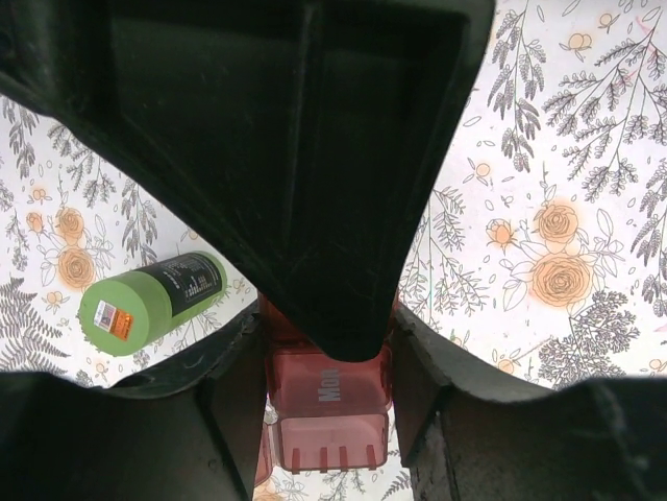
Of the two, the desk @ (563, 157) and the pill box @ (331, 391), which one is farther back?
the desk
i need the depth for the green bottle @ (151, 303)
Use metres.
0.249 m
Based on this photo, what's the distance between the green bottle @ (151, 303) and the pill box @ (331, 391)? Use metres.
0.164 m
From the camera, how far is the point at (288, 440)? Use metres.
0.137 m
